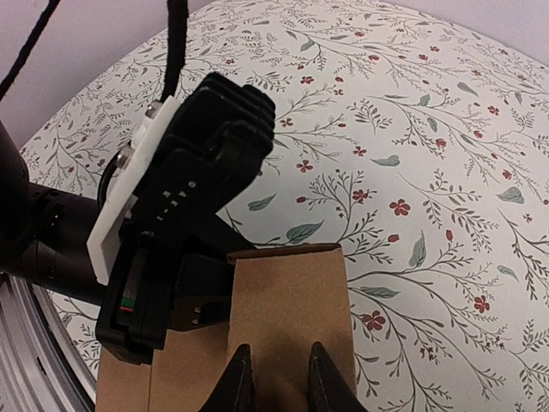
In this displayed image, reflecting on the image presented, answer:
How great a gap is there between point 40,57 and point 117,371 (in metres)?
0.55

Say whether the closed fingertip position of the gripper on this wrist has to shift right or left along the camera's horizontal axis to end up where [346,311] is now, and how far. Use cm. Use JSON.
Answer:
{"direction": "right", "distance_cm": 2.7}

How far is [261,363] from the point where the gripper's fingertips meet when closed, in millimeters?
12

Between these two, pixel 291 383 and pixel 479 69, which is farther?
pixel 479 69

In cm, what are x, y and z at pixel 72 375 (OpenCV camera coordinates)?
(-18.7, 15.7, 19.1)

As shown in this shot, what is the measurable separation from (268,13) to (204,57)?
177 millimetres

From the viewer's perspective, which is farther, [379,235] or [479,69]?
[479,69]

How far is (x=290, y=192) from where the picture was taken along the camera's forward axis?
9.97 inches

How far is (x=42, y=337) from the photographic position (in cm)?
20.8

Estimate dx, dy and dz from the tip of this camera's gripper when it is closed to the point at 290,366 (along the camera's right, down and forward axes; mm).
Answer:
(4, 8, 4)

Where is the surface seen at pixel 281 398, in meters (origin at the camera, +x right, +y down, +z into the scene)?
(0.002, 0.070, 0.090)

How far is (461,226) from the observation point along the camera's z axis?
0.21 metres

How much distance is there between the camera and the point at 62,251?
0.12 meters

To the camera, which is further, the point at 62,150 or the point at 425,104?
the point at 62,150

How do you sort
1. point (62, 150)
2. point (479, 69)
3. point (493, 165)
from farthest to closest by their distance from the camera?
point (62, 150)
point (479, 69)
point (493, 165)

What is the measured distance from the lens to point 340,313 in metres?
0.11

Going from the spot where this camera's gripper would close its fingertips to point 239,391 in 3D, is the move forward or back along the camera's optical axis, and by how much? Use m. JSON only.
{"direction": "back", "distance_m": 0.028}

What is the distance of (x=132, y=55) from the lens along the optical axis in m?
0.47

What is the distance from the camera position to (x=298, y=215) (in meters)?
0.24

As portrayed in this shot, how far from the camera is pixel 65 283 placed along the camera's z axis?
0.12 meters

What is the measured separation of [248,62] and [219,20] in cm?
20.9

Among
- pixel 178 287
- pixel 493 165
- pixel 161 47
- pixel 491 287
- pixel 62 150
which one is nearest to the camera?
pixel 178 287

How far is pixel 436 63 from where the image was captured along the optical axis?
32.8 cm

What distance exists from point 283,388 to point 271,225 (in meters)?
0.15

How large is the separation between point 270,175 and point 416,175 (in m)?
0.13

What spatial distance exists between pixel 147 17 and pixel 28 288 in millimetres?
573

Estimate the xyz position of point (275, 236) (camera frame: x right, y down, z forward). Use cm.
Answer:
(0.0, 2.6, 23.3)
